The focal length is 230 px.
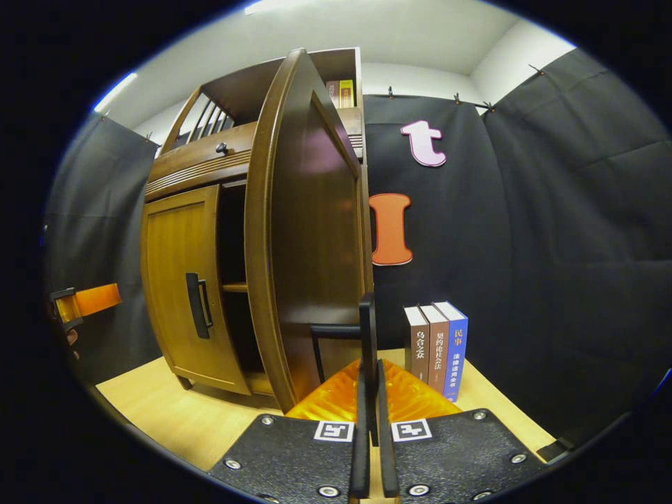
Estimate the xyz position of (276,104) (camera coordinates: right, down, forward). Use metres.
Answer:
(-0.043, -0.109, 0.113)

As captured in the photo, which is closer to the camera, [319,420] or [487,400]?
[319,420]

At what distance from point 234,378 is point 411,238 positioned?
0.782 meters

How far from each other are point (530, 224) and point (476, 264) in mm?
322

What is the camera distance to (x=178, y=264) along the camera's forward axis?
1.366 feet

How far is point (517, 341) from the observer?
2.164 ft

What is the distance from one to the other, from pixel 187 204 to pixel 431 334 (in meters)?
0.606

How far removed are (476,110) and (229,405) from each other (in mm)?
1727

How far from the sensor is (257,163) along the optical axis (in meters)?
0.115

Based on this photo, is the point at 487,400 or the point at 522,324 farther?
the point at 522,324

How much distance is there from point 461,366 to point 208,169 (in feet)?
2.414

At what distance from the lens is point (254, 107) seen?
0.727 m

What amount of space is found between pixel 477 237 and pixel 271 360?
90.4 cm

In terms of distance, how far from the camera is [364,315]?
0.378 feet

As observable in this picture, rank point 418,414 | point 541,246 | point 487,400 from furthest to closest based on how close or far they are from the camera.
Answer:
1. point 541,246
2. point 487,400
3. point 418,414

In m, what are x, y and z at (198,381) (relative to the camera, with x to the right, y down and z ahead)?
(-0.390, 0.384, 0.421)

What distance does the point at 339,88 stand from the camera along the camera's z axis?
1.730 feet

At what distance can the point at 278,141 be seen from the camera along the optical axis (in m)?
0.117

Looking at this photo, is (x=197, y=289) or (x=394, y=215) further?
(x=394, y=215)

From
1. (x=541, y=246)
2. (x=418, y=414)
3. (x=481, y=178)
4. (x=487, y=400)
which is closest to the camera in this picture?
(x=418, y=414)

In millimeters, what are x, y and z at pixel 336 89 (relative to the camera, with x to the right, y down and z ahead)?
(-22, -582, 528)

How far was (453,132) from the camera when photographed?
2.648 feet

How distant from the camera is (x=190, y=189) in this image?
41.7 centimetres
